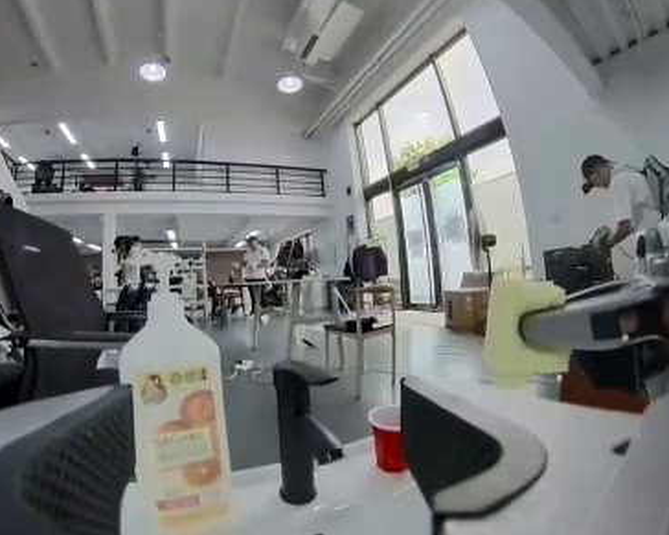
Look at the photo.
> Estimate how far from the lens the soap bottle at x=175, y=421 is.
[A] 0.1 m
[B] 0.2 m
B
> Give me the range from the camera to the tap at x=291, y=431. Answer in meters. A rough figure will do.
0.3 m.
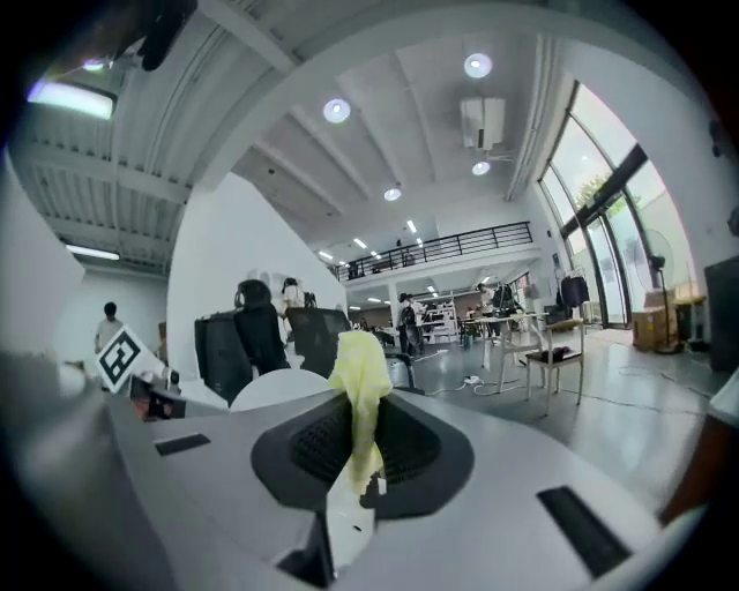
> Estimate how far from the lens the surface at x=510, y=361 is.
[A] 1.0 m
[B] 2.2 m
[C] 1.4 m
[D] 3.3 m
B
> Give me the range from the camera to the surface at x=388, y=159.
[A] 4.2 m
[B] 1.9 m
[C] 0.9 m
A
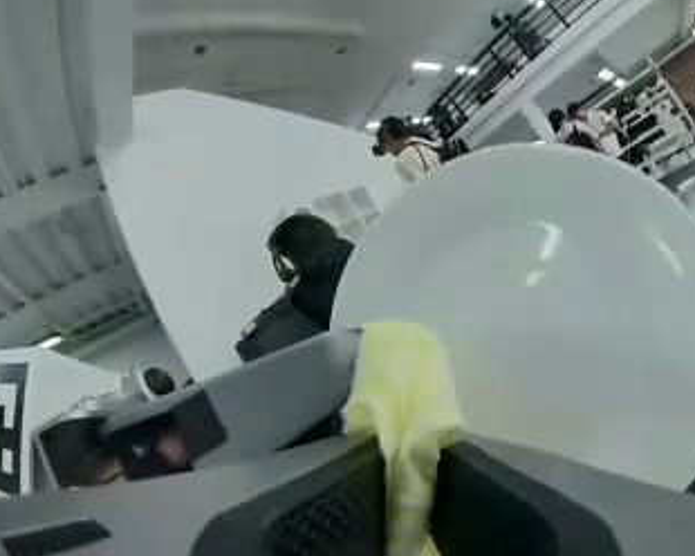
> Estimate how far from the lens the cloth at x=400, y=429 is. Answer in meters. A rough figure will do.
0.1 m.
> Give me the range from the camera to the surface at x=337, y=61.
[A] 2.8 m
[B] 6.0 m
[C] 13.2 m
B
